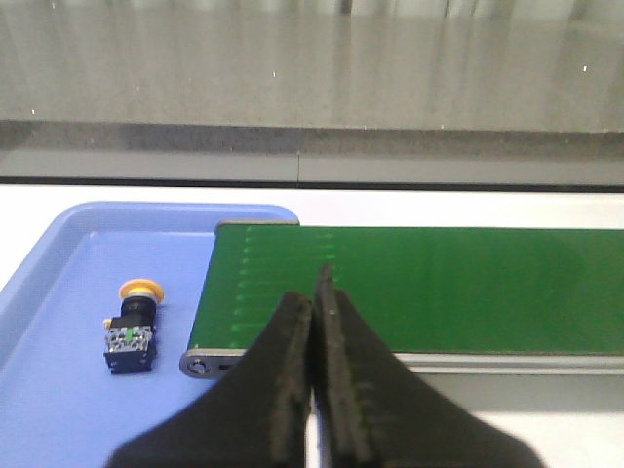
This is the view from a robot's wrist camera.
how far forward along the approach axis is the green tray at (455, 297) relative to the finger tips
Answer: 234 millimetres along the approach axis.
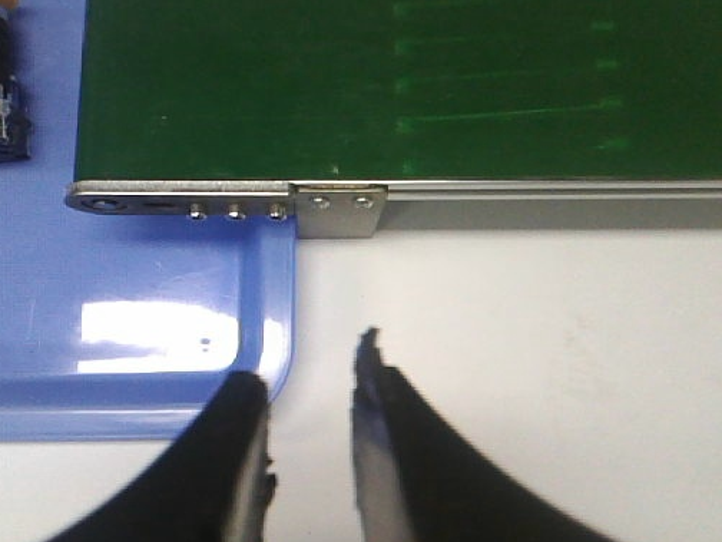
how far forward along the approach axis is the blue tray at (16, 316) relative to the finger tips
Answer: 175 millimetres along the approach axis.
